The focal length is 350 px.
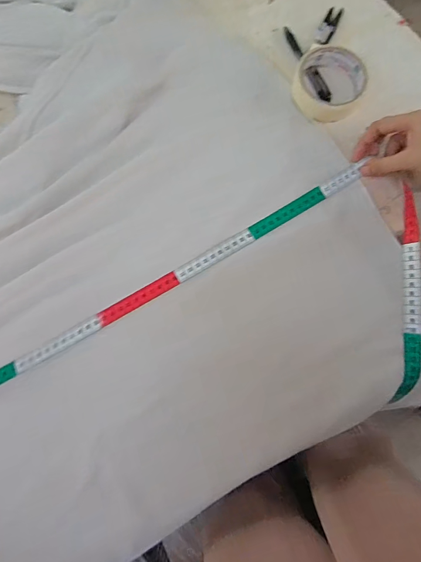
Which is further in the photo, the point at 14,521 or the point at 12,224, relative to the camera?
the point at 12,224

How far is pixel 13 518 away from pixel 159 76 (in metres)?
0.518

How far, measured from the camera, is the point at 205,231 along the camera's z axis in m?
0.432

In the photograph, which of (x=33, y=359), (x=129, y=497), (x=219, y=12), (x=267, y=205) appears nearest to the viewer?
(x=129, y=497)

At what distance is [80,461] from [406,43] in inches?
25.18

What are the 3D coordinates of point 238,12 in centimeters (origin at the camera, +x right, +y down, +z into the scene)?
(3.9, -37.3, 48.8)

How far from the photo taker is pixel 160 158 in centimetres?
44.6

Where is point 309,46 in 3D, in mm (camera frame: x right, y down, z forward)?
(129, -306, 459)

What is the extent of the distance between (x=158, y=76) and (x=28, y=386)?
398 millimetres

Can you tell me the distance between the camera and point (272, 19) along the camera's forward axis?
1.600ft

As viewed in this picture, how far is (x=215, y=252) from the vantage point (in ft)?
1.336

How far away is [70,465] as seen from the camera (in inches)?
14.03

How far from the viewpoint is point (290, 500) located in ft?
1.256

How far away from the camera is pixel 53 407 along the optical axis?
1.209ft

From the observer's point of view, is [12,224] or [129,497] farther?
[12,224]

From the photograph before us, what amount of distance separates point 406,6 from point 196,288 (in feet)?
6.955

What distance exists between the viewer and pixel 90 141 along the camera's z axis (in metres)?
0.431

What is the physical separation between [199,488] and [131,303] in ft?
0.652

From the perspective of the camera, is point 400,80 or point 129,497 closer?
point 129,497

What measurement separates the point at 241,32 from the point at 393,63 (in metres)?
0.205

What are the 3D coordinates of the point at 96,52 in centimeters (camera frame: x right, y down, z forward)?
(-14.1, -28.1, 43.4)

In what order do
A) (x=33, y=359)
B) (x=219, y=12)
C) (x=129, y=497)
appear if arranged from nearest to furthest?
(x=129, y=497) < (x=33, y=359) < (x=219, y=12)

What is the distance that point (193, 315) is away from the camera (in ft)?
1.294
